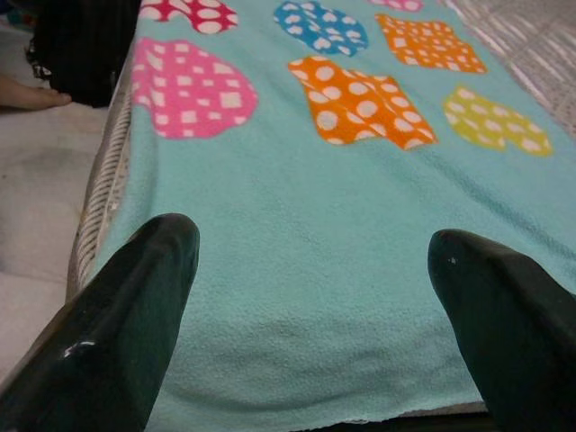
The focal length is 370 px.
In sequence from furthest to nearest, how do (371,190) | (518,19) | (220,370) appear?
(518,19), (371,190), (220,370)

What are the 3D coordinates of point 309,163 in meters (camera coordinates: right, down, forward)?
(0.013, -0.041, 0.290)

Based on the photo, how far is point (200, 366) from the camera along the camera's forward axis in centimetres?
19.7

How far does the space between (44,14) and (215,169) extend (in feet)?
2.789

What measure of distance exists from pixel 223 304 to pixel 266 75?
24.4cm

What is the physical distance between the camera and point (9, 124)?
32.11 inches

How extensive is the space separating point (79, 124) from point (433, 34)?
776 mm

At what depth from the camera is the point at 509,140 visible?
38.6 centimetres

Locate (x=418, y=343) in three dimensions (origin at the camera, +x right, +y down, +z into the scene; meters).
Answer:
(0.076, 0.077, 0.221)

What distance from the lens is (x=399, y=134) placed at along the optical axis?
33.7cm

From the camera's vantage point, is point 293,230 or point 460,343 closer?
point 460,343

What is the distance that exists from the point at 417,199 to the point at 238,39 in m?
0.260

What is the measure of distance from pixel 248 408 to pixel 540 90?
55.3 cm

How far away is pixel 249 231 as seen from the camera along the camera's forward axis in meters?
0.236

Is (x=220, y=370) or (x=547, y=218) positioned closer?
(x=220, y=370)

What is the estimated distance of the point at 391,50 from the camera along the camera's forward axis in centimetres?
46.9

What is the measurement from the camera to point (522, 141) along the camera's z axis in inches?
15.37

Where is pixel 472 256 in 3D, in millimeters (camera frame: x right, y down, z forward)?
(40, 9, 81)

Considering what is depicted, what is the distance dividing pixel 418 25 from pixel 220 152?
0.429 metres

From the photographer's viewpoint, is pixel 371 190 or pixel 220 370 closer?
pixel 220 370

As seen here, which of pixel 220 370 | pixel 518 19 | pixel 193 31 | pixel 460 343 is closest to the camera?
pixel 460 343

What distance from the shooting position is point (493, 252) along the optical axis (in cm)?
7.8

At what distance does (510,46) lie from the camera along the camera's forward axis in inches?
23.66
